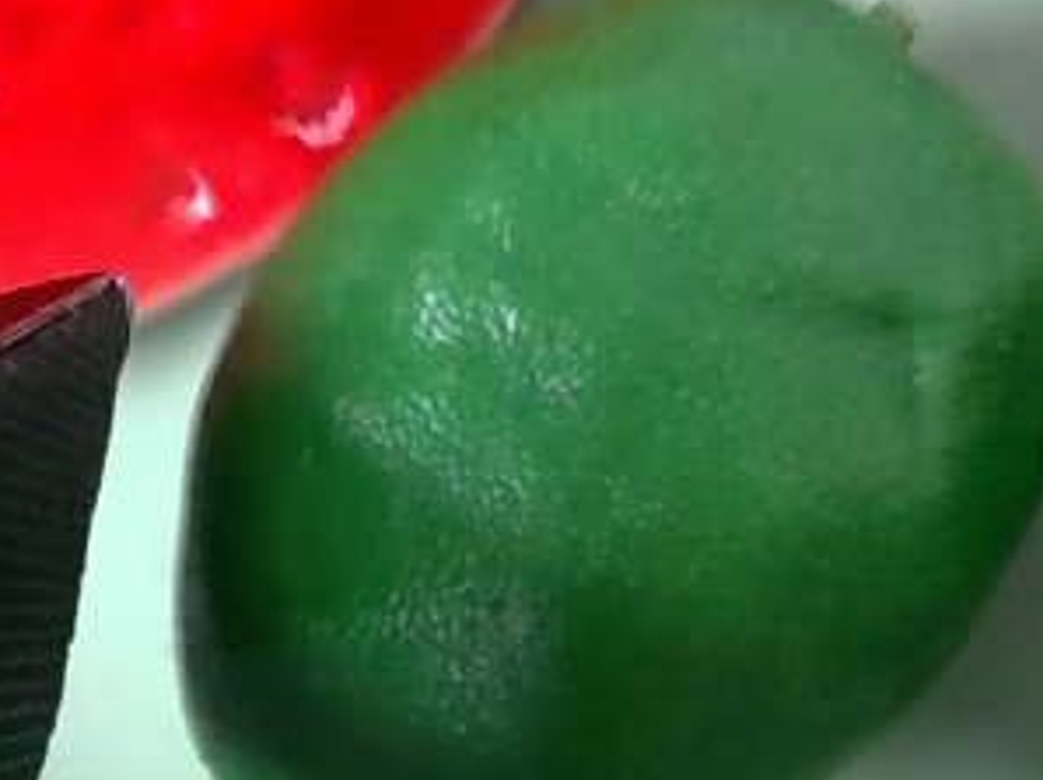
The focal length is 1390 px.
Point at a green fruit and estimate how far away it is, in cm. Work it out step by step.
Location: (631, 403)
Edge pixels: (334, 179), (865, 732)
Size in pixels = √((865 − 334)² + (732 − 179)²) = 767 px
True size ≈ 4.7 cm
Depth = focal length × true size ÷ size in pixels = 1390 × 4.7 ÷ 767 = 8.5 cm
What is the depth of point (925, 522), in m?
0.081
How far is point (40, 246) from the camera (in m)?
0.132
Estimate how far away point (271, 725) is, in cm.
8.2
